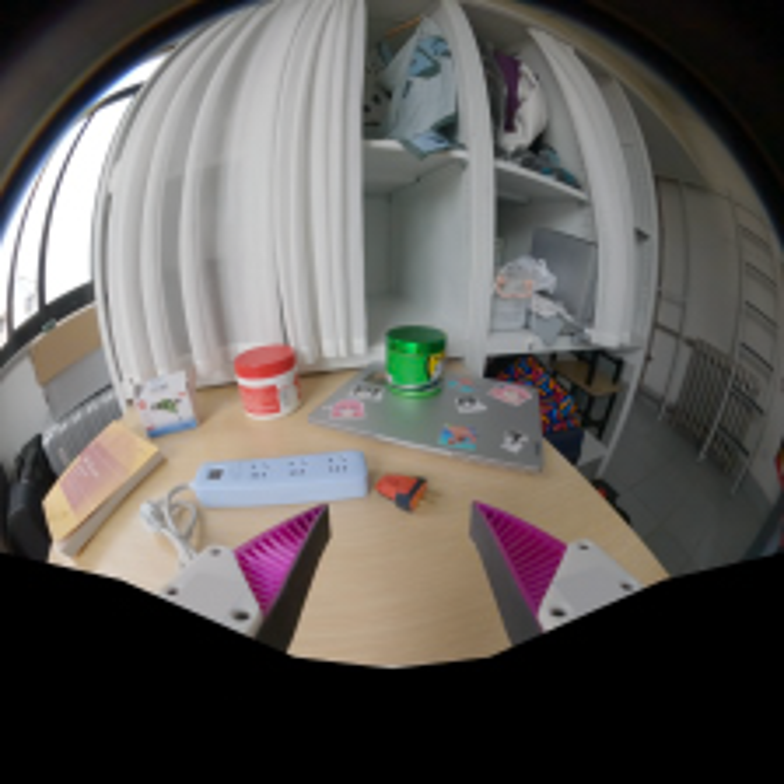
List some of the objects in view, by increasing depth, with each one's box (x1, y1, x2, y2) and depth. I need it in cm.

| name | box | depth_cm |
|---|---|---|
| orange plug adapter | [374, 476, 427, 511] | 27.8 |
| light blue power strip | [189, 452, 368, 508] | 28.9 |
| small white box | [136, 371, 200, 438] | 36.3 |
| white jar with red lid | [234, 346, 301, 420] | 40.0 |
| gray laptop with stickers | [308, 364, 542, 472] | 40.3 |
| green jar | [385, 326, 448, 399] | 42.7 |
| small white box | [490, 294, 528, 332] | 66.8 |
| colorful patterned bag | [497, 357, 581, 434] | 78.3 |

